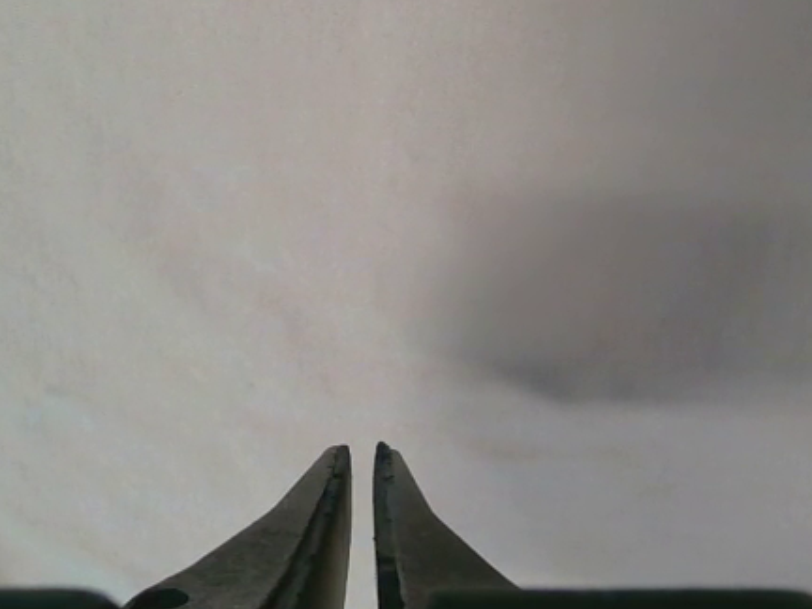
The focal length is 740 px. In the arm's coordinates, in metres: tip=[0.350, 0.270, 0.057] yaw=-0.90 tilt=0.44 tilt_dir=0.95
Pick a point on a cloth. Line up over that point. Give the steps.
Cloth: pixel (587, 217)
Spot straight below the gripper: (388, 376)
Offset right in the image ≈ 0.044 m
Offset up in the image ≈ 0.041 m
Image right, in the arm's axes = (cos(yaw), sin(yaw)) = (cos(-0.90), sin(-0.90)) = (0.622, -0.783)
Image up, in the arm's axes = (-sin(yaw), cos(yaw)) = (0.783, 0.622)
Move = offset right * image right + offset up * image up = 0.044 * (0.622, -0.783) + 0.041 * (0.783, 0.622) = (0.059, -0.009) m
Goal = tip + move = (0.350, 0.270) + (0.059, -0.009) = (0.409, 0.261) m
Length of the move = sqrt(0.059^2 + (-0.009)^2) = 0.060 m
Already lined up (within 0.02 m)? 0.060 >= 0.02, so no
